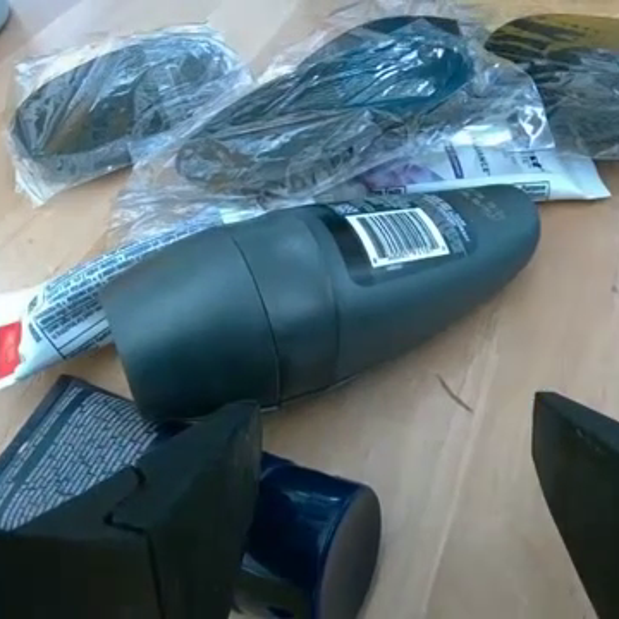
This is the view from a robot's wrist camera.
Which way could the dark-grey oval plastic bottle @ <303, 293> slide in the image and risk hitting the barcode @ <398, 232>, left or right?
Right
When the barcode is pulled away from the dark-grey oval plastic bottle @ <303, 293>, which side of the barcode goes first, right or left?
Right
